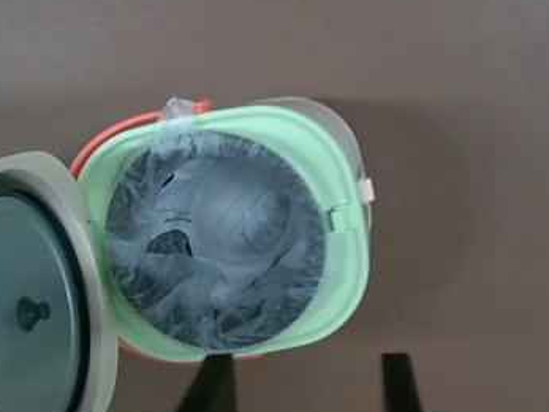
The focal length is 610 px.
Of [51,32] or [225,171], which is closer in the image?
[225,171]

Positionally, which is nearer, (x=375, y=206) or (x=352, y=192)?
(x=352, y=192)

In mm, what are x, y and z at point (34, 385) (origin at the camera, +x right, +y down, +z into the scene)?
(-125, 94, 347)

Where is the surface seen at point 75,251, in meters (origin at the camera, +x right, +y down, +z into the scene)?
(-0.118, 0.026, 0.387)

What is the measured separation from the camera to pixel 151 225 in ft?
1.284

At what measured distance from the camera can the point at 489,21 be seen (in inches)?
19.31

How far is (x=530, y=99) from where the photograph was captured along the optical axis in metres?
0.498

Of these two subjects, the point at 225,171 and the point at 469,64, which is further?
the point at 469,64

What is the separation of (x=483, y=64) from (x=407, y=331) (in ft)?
0.837

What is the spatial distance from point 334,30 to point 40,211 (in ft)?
0.941

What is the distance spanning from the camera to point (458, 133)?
519 mm

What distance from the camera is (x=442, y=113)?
51.8cm

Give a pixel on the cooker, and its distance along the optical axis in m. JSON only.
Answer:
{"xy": [223, 243], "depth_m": 0.386}

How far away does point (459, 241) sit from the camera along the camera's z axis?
54.0 centimetres

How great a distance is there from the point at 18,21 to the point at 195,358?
0.367 meters

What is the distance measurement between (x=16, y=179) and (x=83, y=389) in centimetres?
13.1

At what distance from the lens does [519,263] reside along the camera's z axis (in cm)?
53.3

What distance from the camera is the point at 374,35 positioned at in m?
0.515
